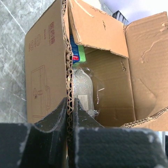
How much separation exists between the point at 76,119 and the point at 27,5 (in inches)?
17.30

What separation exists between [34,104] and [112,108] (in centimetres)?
20.4

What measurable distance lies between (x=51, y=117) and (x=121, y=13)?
81.8 centimetres

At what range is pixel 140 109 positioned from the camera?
31.4 cm

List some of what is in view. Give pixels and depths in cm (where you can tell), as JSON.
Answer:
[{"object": "express box", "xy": [43, 70], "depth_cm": 21.8}, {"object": "clear plastic bag", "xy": [83, 88]}]

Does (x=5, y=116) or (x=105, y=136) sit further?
(x=5, y=116)

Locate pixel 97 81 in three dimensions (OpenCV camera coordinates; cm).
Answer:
(3.9, -0.6, 40.6)

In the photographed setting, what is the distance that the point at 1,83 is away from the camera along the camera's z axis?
0.31m

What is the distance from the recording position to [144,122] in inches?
10.04

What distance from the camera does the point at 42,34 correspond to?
22.3 centimetres

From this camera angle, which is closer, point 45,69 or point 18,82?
point 45,69

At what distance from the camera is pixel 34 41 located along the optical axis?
257mm

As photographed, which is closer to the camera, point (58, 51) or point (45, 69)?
point (58, 51)

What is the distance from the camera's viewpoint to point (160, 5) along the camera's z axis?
2.217ft

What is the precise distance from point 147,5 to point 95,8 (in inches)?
22.19

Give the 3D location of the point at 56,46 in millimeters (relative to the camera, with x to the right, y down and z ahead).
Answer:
(-37, -51, 182)

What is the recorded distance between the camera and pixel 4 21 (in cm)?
34.8

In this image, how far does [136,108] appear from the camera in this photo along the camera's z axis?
1.053 feet
